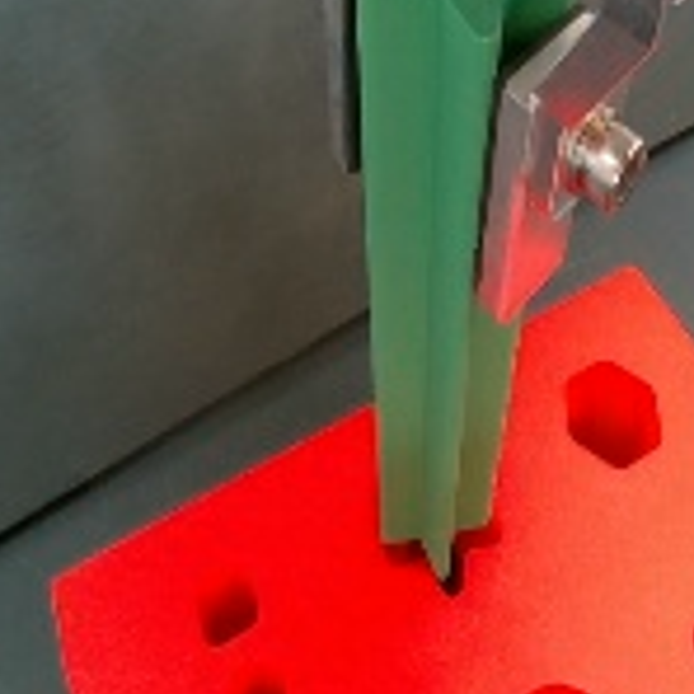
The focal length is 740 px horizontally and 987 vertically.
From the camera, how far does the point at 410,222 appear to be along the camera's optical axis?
14.5cm

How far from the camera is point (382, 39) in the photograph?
12.1cm

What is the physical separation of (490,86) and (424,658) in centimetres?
14.1

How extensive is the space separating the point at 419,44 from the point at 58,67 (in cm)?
21.0

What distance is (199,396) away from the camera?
0.314m

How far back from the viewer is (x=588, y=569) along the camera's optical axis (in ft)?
0.741

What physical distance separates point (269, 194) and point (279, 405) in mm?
68

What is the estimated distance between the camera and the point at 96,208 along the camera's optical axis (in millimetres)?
294

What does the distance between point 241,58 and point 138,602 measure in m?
0.171

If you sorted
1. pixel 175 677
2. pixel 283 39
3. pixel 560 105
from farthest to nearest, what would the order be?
pixel 283 39
pixel 175 677
pixel 560 105

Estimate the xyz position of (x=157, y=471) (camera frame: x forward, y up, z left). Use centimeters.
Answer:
(30.7, -3.8, 7.8)

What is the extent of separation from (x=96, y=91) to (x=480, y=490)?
0.636ft

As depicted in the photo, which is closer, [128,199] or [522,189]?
[522,189]

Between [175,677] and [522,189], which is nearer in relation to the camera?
[522,189]

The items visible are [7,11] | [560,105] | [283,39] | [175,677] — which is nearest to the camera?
[560,105]

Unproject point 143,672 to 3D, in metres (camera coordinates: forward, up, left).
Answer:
(0.216, -0.071, 0.059)

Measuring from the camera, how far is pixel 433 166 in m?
0.135

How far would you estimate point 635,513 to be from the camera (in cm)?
23.5

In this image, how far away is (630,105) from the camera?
38.1 centimetres

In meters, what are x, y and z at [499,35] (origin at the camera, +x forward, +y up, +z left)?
(0.109, 0.035, -0.023)

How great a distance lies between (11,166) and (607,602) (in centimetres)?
24.1

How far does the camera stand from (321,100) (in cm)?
32.4

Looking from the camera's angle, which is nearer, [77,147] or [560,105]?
[560,105]
